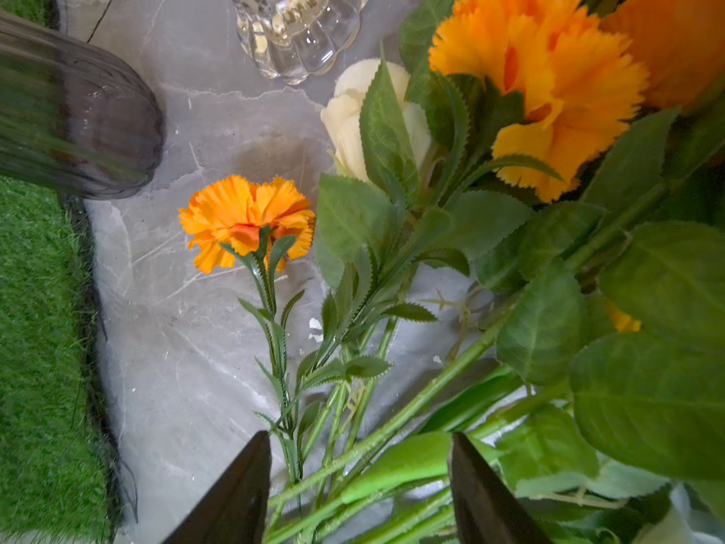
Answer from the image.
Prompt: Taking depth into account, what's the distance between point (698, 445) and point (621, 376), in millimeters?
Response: Estimated: 22 mm.

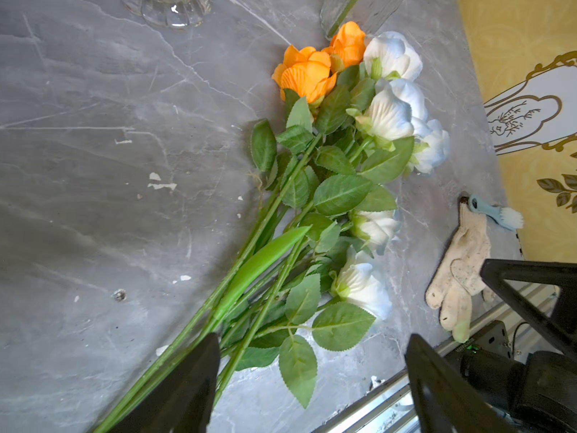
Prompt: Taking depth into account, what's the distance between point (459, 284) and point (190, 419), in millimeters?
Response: Estimated: 410 mm.

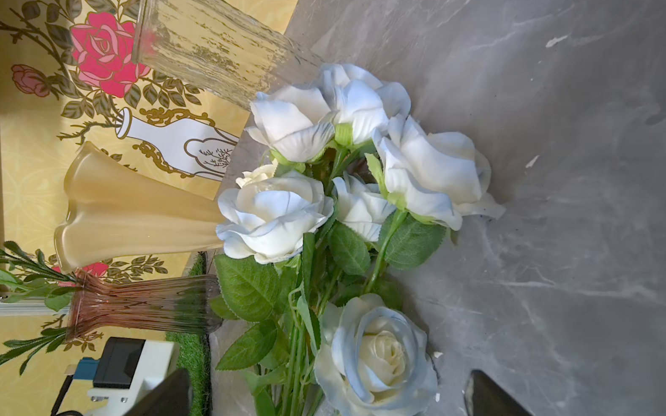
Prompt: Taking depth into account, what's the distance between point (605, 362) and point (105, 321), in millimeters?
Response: Estimated: 555 mm.

